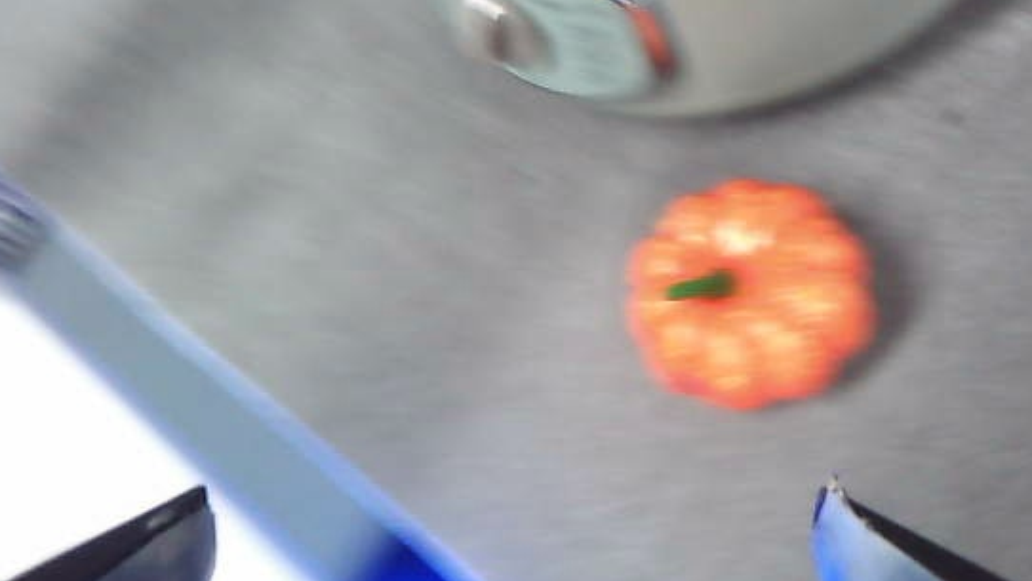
What does the orange pumpkin measure across? Answer in a sentence.
Answer: That'd be about 0.081 metres.
